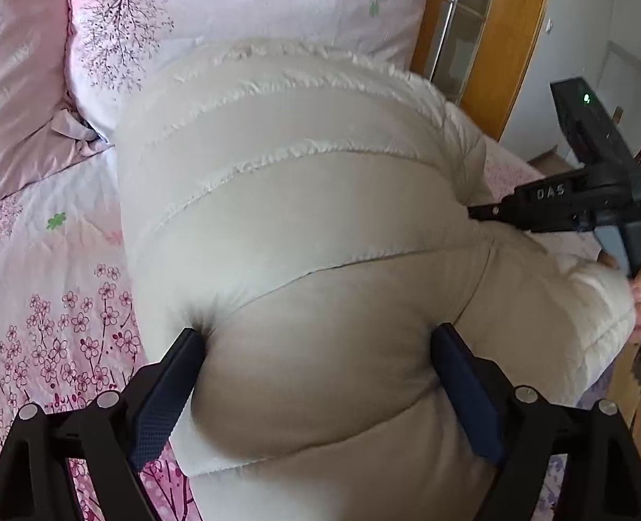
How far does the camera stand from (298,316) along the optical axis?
0.097 metres

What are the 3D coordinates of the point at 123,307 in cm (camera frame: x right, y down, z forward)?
(-13.4, 3.3, 18.6)

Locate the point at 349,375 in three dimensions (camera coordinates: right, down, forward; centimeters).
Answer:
(0.9, 3.4, 9.0)

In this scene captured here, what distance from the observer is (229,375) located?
9.5 cm

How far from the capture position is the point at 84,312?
175 millimetres

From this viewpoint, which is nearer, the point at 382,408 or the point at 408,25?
the point at 382,408

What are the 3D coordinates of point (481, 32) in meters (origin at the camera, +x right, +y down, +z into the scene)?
(0.825, -1.143, 1.159)

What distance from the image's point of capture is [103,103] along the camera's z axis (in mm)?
273

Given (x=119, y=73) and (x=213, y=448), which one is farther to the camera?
(x=119, y=73)

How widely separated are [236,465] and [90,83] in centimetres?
39.5

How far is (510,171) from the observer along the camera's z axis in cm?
45.5

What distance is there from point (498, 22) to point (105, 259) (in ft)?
5.761

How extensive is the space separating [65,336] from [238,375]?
159 millimetres

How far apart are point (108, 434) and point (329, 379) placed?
6.3 centimetres

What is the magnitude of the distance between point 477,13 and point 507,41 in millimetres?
211

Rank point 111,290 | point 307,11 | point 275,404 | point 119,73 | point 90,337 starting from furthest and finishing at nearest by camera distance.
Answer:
point 307,11 > point 119,73 > point 111,290 > point 90,337 > point 275,404

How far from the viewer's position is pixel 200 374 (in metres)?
0.102

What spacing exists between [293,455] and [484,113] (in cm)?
184.4

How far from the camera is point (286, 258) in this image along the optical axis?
0.103 m

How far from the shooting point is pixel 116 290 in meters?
0.193

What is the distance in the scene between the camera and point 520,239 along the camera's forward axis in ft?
0.647

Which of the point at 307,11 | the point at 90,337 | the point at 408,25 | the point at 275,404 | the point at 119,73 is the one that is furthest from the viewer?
the point at 408,25

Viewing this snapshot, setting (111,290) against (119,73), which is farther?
(119,73)
